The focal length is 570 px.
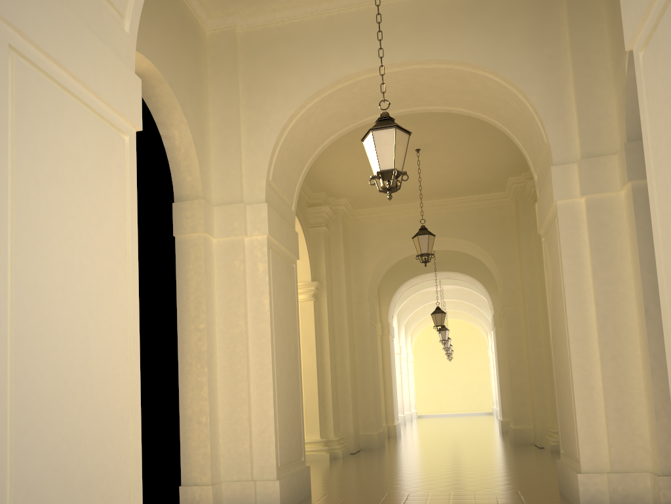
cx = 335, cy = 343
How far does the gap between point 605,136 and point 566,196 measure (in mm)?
793

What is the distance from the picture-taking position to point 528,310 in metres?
13.9

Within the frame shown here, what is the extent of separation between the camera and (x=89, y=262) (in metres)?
3.81

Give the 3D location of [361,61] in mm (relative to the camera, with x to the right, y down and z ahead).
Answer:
(336, -3655, 7441)

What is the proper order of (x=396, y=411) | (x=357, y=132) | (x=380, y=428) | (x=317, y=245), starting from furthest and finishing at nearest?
(x=396, y=411), (x=380, y=428), (x=317, y=245), (x=357, y=132)

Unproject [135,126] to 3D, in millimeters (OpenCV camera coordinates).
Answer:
(-1551, -1687, 4462)

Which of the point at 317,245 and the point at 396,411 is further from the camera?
the point at 396,411

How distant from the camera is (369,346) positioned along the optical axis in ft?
51.6

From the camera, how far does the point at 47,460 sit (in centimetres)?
330

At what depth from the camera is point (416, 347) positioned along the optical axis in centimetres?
4202

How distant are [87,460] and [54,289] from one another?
3.57ft

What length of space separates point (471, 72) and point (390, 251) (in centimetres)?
855

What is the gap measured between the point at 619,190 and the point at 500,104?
2152 millimetres

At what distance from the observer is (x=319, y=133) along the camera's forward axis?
8.46 m

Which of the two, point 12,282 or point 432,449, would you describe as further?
point 432,449

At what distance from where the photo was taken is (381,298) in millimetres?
20344

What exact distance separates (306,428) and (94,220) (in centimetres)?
1029

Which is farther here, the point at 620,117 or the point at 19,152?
the point at 620,117

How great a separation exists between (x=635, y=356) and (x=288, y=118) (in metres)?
5.18

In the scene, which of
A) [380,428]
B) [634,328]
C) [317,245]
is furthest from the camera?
[380,428]

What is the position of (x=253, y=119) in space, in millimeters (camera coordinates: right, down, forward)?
(-1104, -3010, 7703)

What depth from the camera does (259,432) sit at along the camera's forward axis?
732 centimetres

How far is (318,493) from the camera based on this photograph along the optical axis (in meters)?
8.66
